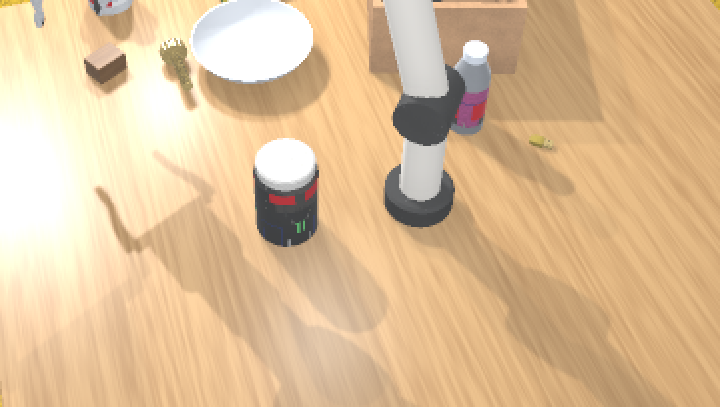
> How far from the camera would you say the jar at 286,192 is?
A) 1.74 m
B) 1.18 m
B
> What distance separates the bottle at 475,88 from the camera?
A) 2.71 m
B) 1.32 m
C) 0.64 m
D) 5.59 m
B
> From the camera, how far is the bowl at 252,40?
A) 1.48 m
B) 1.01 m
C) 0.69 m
A
